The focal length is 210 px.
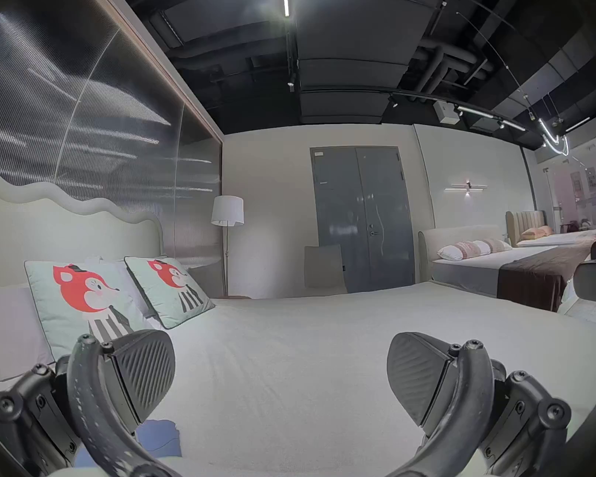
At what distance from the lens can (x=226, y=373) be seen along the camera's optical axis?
44.8 cm

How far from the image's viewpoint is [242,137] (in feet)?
9.940

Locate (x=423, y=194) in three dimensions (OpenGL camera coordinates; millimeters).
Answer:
(2017, 684, -2937)

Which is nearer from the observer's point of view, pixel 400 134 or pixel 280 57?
pixel 280 57

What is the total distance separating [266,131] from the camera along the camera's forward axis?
3027 millimetres

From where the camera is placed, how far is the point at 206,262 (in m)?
2.348

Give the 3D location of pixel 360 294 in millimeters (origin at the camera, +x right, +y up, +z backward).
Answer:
(392, -351, -1250)

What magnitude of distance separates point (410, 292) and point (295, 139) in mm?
2733

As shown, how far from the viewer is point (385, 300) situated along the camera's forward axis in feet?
3.449

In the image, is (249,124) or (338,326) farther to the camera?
(249,124)

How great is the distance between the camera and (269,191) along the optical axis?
2.957m

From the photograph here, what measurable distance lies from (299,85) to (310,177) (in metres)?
1.303

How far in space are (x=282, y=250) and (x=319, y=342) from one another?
89.43 inches

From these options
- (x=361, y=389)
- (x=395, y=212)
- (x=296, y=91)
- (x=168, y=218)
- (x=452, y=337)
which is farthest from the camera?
(x=395, y=212)

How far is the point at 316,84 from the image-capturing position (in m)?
2.149

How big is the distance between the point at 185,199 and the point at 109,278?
1.596 m

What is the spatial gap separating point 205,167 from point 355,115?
2.362 meters

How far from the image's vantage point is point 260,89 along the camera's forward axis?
10.109 feet

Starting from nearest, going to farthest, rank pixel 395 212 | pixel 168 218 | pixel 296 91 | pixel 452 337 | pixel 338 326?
pixel 452 337
pixel 338 326
pixel 168 218
pixel 296 91
pixel 395 212

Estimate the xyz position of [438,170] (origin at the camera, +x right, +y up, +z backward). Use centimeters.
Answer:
(238.0, 112.0, -292.9)

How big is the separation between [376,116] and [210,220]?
2.943 m

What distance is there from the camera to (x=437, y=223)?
2.874m

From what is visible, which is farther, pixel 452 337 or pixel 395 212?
pixel 395 212
